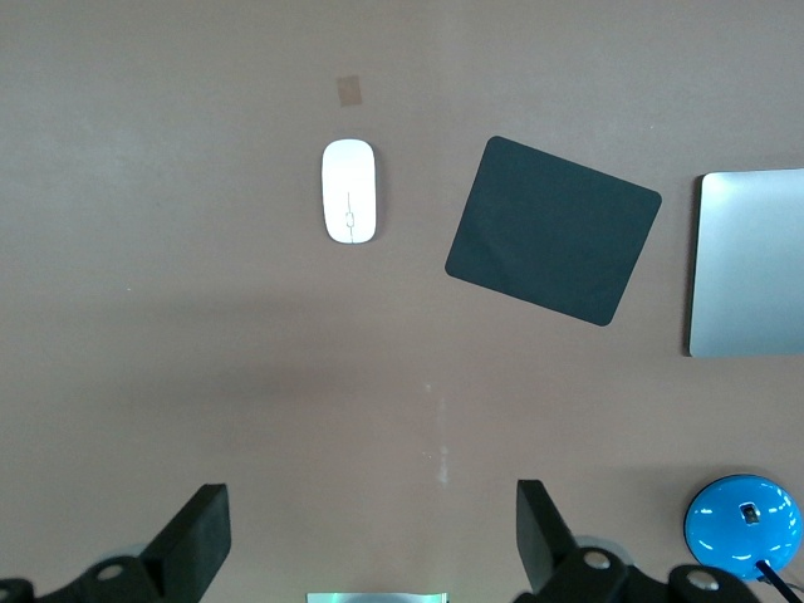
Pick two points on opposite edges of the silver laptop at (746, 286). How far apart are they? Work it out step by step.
True size: about 20.9 cm
Edges: (746, 172), (746, 354)
Size in the image = 354 - 172 = 182 px
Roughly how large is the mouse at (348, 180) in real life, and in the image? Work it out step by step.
True size: about 11.3 cm
Edges: (347, 138), (350, 243)
Size in the image = sqrt((350 - 347)^2 + (243 - 138)^2) = 105 px
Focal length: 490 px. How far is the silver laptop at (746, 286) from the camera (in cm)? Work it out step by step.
Depth = focal length * true size / size in the image = 490 * 20.9 / 182 = 56.3 cm
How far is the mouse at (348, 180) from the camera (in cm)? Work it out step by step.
Depth = focal length * true size / size in the image = 490 * 11.3 / 105 = 52.7 cm
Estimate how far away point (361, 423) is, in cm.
60.9
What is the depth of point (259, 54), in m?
0.521
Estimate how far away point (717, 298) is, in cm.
55.4
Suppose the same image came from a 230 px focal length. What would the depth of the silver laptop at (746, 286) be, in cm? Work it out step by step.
Depth = focal length * true size / size in the image = 230 * 20.9 / 182 = 26.4 cm
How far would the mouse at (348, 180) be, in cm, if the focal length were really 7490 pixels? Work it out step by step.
Depth = focal length * true size / size in the image = 7490 * 11.3 / 105 = 806.1 cm
